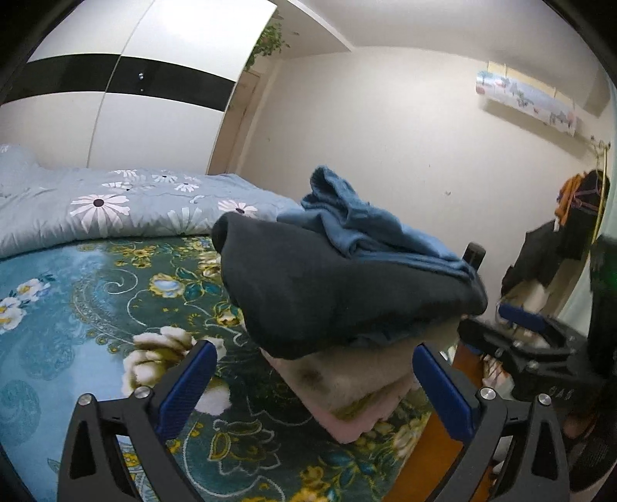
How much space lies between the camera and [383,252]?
0.215 metres

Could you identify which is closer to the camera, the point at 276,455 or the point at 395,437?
the point at 276,455

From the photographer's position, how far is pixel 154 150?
1.277 metres

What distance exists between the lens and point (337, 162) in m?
2.067

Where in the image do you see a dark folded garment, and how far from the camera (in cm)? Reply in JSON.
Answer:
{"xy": [328, 294], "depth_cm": 17.8}

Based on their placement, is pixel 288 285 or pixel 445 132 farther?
pixel 445 132

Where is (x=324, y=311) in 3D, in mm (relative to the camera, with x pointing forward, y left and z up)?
(175, -9, -30)

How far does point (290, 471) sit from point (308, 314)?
0.628 ft

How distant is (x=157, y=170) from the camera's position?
3.578 ft

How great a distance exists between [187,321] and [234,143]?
3.339 m

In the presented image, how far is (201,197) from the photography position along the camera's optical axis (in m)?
0.718

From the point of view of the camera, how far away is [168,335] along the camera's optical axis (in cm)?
30.2

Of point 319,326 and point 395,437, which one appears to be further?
point 395,437

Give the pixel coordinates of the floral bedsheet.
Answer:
[77,294]

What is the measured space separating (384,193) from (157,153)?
183.4cm

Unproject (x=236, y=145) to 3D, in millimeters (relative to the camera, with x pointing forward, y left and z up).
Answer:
(2934, 1097, 1803)

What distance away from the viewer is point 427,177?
1.568 metres

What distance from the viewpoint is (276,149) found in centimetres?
252.6

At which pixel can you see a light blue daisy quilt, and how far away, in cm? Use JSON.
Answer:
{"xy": [116, 201], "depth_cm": 46.4}

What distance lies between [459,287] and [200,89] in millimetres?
2007
